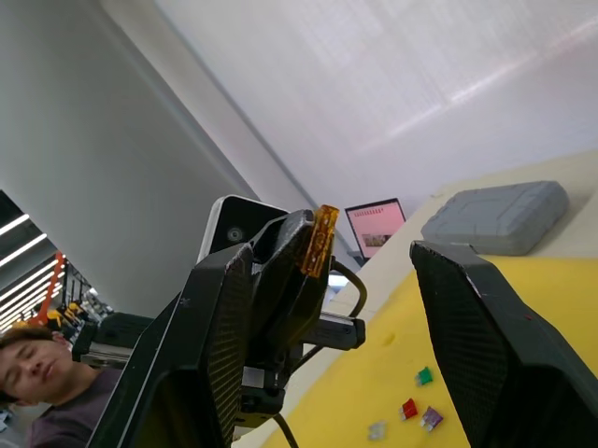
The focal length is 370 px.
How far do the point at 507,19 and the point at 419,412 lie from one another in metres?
0.734

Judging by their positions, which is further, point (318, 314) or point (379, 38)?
point (379, 38)

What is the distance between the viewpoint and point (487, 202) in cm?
61.1

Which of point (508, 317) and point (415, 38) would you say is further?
point (415, 38)

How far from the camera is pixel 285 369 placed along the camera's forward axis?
140mm

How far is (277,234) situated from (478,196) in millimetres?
614

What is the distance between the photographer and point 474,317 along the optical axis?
6.9 centimetres

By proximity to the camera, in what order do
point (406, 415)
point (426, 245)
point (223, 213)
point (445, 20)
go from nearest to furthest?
point (426, 245), point (223, 213), point (406, 415), point (445, 20)

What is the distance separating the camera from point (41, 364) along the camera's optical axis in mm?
904

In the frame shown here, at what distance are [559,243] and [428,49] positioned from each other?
1.882 ft

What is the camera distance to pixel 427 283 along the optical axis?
10.1 cm

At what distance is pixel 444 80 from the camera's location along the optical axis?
2.888ft

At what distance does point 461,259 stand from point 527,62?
0.843 meters

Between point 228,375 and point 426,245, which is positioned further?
point 426,245

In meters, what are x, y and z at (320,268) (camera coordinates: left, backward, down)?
(-0.006, -0.105, 0.013)

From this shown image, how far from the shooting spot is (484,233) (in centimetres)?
53.8

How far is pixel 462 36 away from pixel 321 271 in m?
0.867

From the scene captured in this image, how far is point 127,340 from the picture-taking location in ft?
0.421

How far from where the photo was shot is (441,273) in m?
0.087

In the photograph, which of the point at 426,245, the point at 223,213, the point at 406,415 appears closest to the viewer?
the point at 426,245

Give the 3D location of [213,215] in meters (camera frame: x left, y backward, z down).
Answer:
(0.043, -0.186, -0.004)

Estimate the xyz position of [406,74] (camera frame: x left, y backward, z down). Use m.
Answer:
(-0.271, -0.938, -0.381)

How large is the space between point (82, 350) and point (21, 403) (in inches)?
41.95
